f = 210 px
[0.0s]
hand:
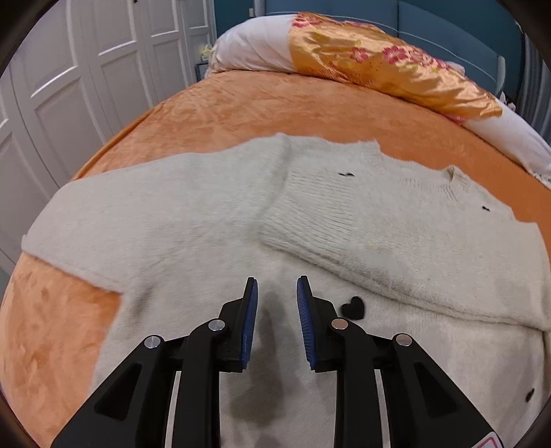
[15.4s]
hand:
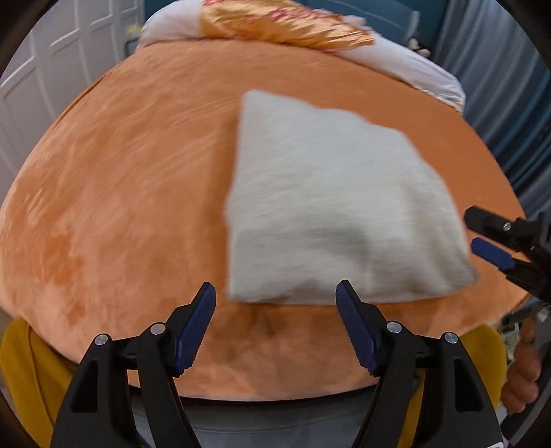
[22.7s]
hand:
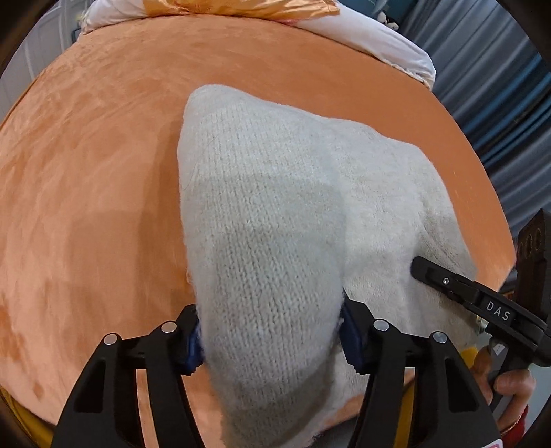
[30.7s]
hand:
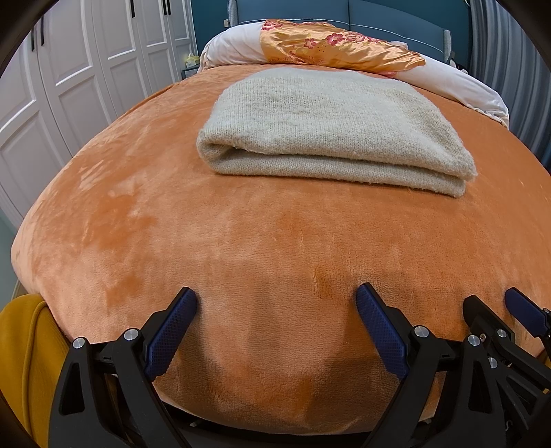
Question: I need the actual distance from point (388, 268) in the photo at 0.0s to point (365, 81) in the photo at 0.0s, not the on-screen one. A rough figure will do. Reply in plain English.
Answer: Around 64 cm, point to point.

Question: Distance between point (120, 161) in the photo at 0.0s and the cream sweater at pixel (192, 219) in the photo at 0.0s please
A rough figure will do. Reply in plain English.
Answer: roughly 20 cm

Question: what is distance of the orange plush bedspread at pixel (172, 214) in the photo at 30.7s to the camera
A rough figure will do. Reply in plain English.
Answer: I'd say 14 cm.

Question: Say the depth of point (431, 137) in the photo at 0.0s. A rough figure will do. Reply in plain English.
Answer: Maybe 31 cm.

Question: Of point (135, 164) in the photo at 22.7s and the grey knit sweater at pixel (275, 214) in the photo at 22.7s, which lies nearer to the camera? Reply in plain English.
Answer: Looks like the grey knit sweater at pixel (275, 214) in the photo at 22.7s.

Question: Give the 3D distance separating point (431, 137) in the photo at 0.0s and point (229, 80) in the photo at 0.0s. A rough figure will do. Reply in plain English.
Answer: It comes to 56 cm.

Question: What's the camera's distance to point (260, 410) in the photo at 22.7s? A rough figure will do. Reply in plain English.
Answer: About 7 cm.

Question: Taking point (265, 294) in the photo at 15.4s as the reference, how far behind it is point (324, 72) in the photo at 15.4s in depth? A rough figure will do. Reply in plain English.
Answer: About 32 cm further away.

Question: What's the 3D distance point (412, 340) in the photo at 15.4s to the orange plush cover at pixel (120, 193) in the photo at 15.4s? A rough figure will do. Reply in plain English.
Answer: I get 29 cm.

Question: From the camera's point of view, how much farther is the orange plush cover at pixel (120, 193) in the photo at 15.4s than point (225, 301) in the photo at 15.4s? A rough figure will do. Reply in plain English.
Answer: Estimated 3 cm.

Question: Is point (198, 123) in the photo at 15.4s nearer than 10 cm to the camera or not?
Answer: No

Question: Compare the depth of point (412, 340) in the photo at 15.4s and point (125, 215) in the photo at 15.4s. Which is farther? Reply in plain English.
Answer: Point (125, 215) in the photo at 15.4s is more distant.

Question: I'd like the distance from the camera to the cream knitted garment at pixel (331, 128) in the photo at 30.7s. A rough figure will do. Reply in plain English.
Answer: Somewhere near 14 cm.

